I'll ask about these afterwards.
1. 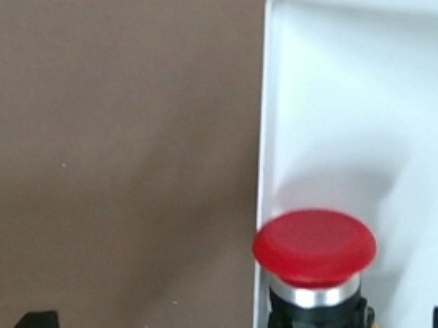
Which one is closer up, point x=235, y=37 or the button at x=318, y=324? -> the button at x=318, y=324
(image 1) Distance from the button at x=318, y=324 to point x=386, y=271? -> 3.7 centimeters
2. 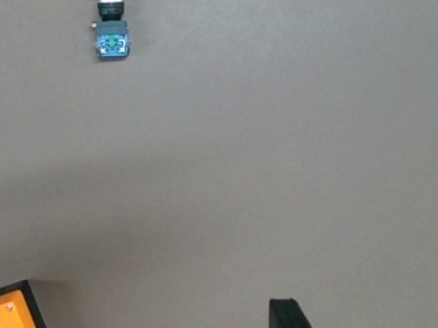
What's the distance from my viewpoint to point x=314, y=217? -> 64.1 centimeters
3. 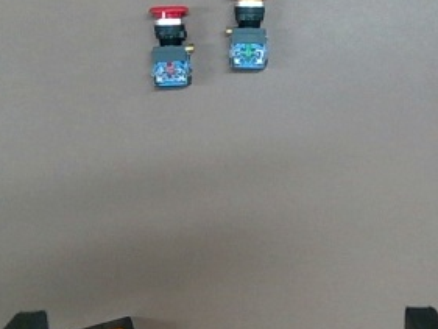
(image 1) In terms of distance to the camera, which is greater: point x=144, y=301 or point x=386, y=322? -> point x=144, y=301
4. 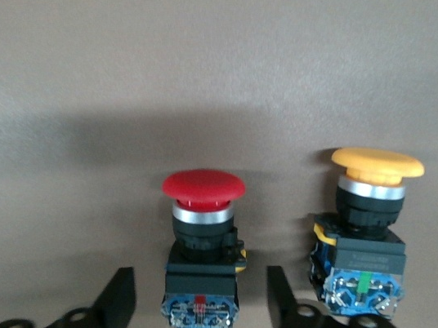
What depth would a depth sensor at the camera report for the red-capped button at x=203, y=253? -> 14.5 centimeters
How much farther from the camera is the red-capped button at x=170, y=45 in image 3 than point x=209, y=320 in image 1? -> 16.0 centimeters
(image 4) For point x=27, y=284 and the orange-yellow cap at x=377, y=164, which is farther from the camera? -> point x=27, y=284
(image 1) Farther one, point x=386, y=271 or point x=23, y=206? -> point x=23, y=206
